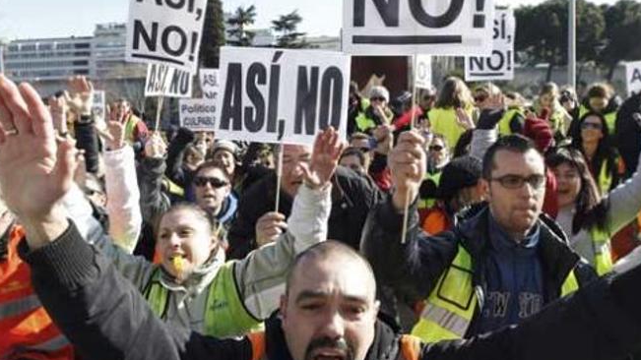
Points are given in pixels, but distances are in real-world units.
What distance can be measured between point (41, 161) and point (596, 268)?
2.86 metres

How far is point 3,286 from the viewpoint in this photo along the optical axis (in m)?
4.32

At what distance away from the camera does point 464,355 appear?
242cm

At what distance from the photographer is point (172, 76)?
787cm

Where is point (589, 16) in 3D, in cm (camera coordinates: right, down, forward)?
(1934, -1180, 6700)

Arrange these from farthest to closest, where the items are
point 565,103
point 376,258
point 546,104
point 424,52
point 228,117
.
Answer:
point 565,103 → point 546,104 → point 228,117 → point 424,52 → point 376,258

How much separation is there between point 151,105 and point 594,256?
27675mm

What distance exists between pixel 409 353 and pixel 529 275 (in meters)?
1.14

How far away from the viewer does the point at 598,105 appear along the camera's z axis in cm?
935

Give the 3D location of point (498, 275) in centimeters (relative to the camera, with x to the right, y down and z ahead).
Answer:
(66, 35, 344)

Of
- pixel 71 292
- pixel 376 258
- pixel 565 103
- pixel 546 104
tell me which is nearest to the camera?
pixel 71 292

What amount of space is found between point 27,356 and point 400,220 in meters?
2.02

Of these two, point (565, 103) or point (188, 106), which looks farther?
point (565, 103)

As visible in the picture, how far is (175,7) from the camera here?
677 centimetres

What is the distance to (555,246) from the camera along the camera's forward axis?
3.44m

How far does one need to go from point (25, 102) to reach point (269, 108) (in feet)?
10.3

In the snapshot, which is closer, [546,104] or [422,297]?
[422,297]

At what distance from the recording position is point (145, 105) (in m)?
27.6

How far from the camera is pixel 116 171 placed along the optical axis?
15.7 ft

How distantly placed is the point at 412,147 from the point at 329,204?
610mm

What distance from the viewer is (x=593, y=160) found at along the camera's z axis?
6818 mm

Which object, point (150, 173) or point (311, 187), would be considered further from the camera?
point (150, 173)

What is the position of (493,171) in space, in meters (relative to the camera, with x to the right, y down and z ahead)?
(0.68, -0.03, 3.64)
